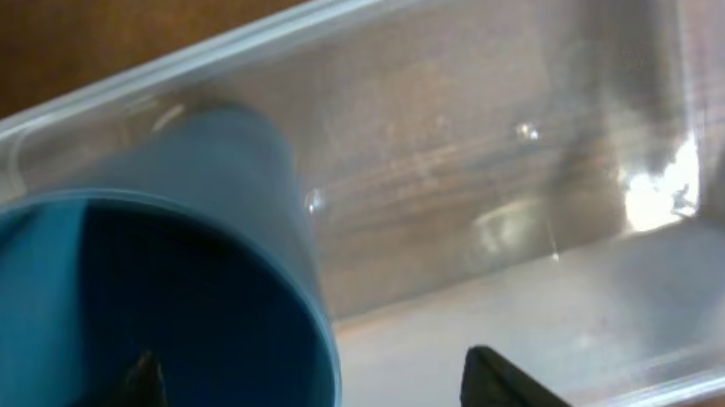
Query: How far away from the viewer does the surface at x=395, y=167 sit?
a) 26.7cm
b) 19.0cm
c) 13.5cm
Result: a
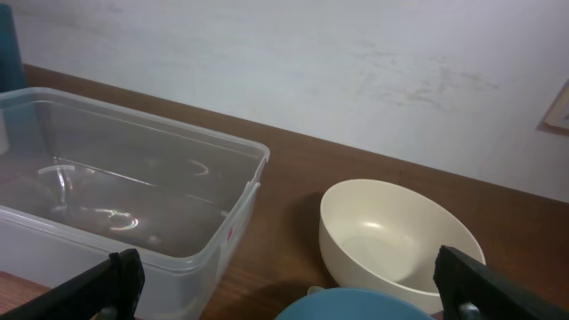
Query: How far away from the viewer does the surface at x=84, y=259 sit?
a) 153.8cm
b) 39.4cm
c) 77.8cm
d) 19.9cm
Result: d
